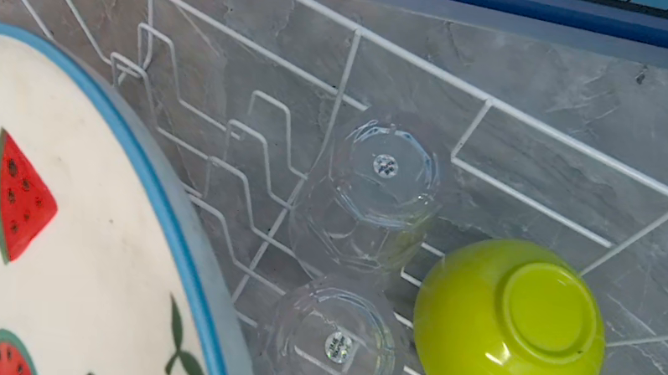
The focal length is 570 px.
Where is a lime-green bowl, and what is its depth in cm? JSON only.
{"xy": [504, 315], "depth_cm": 30.1}
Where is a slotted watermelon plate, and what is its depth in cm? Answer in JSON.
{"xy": [35, 243], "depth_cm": 14.8}
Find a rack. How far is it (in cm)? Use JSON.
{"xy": [242, 68], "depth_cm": 44.4}
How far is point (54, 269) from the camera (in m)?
0.143
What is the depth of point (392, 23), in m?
0.470
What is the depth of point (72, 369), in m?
0.142
